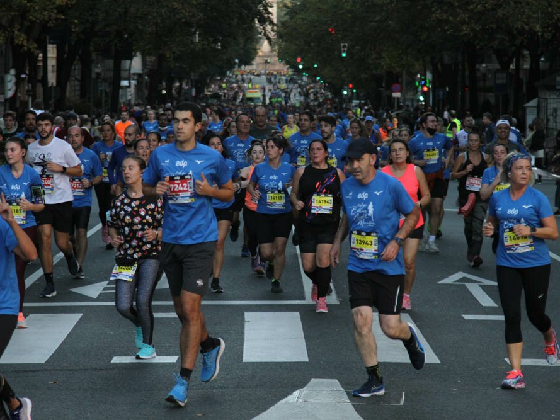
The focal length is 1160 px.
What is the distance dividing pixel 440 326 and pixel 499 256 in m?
2.52

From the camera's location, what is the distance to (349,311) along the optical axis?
1150 centimetres

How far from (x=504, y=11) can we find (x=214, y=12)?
50.0 ft

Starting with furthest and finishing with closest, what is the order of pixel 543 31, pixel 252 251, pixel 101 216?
pixel 543 31, pixel 101 216, pixel 252 251

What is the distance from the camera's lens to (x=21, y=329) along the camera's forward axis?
10414 millimetres

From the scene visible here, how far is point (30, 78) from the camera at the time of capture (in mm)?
37448

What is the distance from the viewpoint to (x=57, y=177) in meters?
12.4

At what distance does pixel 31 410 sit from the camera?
739 centimetres

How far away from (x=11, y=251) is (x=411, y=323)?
4.95m

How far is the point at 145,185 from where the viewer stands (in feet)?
25.8

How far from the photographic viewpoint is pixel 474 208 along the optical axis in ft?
49.4

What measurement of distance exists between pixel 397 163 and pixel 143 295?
10.7 feet

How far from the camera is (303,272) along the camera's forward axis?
14.2 m

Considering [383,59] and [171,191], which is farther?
[383,59]

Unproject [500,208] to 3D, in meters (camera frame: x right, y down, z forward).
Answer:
(1.57, -0.01, 8.30)

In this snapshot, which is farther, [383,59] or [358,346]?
[383,59]

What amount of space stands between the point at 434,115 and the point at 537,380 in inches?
340

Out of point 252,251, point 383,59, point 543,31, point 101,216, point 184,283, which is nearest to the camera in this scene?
point 184,283

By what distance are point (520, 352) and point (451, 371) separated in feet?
2.47

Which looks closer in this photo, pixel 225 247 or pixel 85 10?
pixel 225 247

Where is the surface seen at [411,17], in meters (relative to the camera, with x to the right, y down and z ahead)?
(4.77, -6.96, 42.21)

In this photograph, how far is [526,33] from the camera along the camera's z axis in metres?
38.4

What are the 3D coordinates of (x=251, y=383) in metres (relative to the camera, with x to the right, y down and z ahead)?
(-0.20, 1.23, 8.22)
